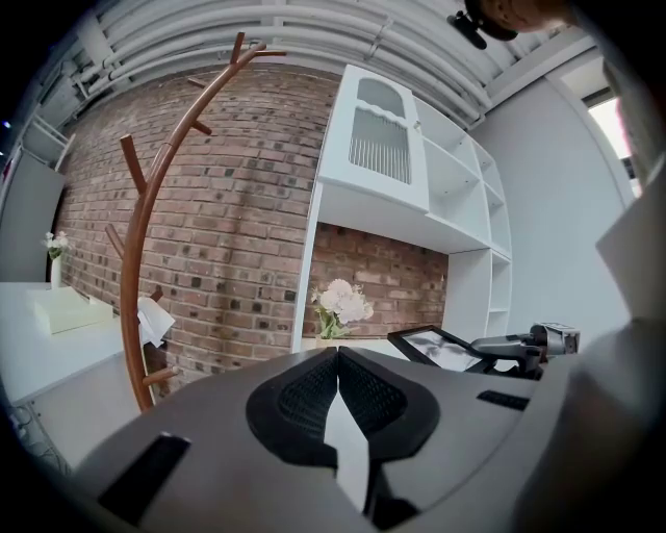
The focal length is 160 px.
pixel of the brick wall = (239, 198)
